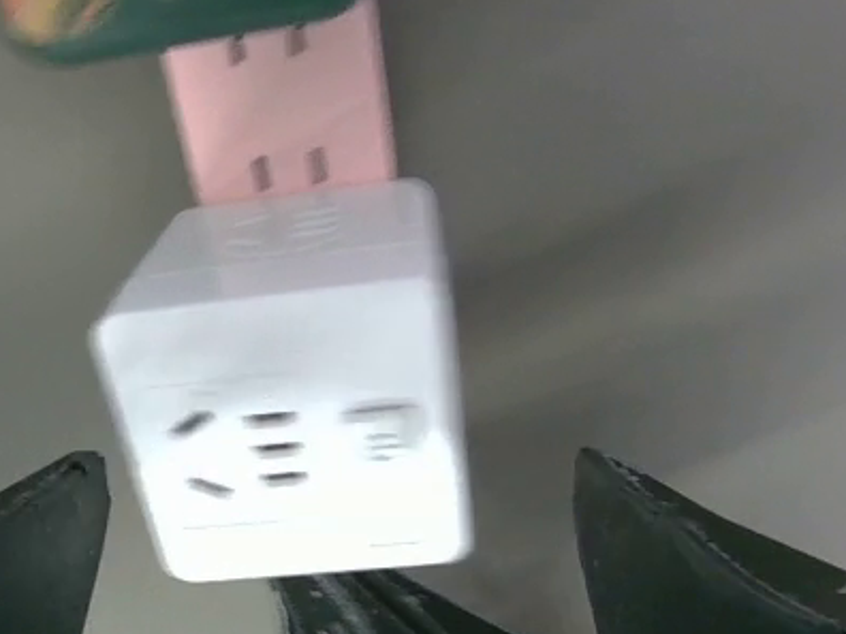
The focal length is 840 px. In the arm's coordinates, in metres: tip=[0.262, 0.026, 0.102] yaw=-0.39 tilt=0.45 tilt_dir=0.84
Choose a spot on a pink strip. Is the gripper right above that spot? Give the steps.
Pink strip: at (280, 112)
Going straight down, the gripper lands at: (287, 291)
Gap right in the picture: about -0.003 m
Gap up in the picture: about 0.055 m
Picture right, in the arm's axes = (cos(yaw), sin(yaw)) = (cos(-0.39), sin(-0.39)) = (0.925, -0.380)
Picture up, in the arm's axes = (-sin(yaw), cos(yaw)) = (0.380, 0.925)
Move = gap right * picture right + gap up * picture up = -0.003 * (0.925, -0.380) + 0.055 * (0.380, 0.925) = (0.018, 0.052) m
Goal = tip + move = (0.262, 0.026) + (0.018, 0.052) = (0.280, 0.078) m
Length of the move = sqrt(0.018^2 + 0.052^2) = 0.055 m
Lined up (within 0.02 m)? 0.055 >= 0.02, so no
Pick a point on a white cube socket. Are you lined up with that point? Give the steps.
White cube socket: at (274, 351)
Going straight down, the gripper lands at: (287, 291)
Gap right in the picture: about -0.010 m
Gap up in the picture: about 0.025 m (measured in the arm's xy plane; from this camera angle, the point appears below the landing spot)
Picture right, in the arm's axes = (cos(yaw), sin(yaw)) = (cos(-0.39), sin(-0.39)) = (0.925, -0.380)
Picture up, in the arm's axes = (-sin(yaw), cos(yaw)) = (0.380, 0.925)
Move = gap right * picture right + gap up * picture up = -0.010 * (0.925, -0.380) + 0.025 * (0.380, 0.925) = (0.000, 0.027) m
Goal = tip + move = (0.262, 0.026) + (0.000, 0.027) = (0.262, 0.053) m
Length of the move = sqrt(0.000^2 + 0.027^2) = 0.027 m
Lined up (within 0.02 m)? 0.027 >= 0.02, so no
